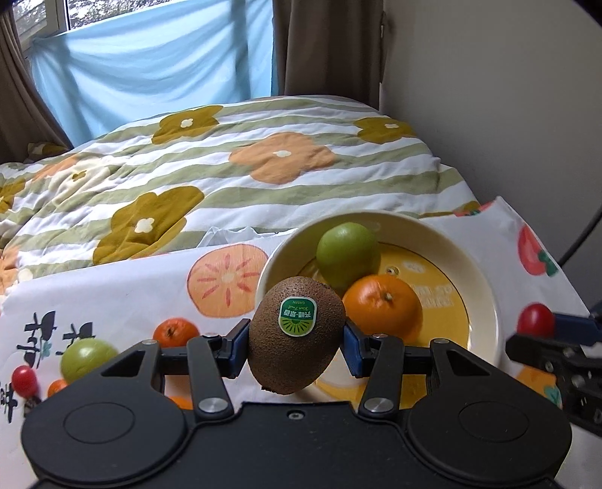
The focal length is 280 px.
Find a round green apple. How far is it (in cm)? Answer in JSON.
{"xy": [348, 253], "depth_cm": 20.9}
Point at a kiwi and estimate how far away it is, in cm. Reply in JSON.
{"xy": [295, 328], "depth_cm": 12.1}
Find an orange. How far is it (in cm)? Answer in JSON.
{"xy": [224, 277], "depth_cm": 25.3}
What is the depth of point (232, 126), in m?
0.866
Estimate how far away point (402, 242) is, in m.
0.263
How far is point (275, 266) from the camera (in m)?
0.220
